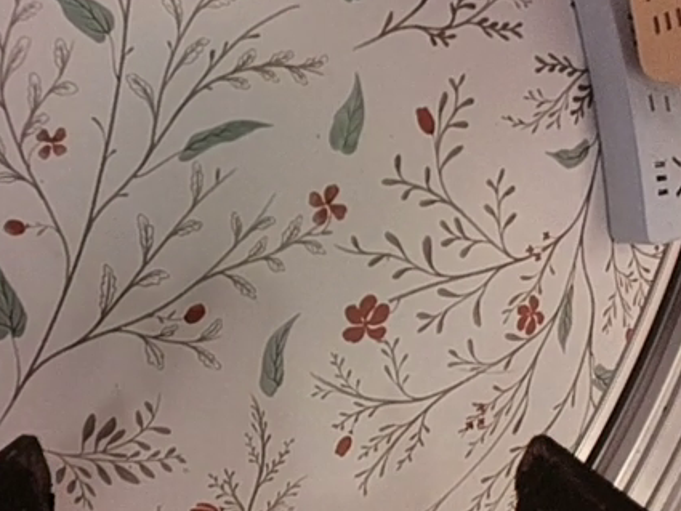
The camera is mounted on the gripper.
Would taping a card over the left half of the image leave the white power strip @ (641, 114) mostly uncovered?
1. no
2. yes
-> 2. yes
If a spotlight crossed the photo starting at the right edge, would it light the white power strip after or before lighting the centre?
1. after
2. before
-> 2. before
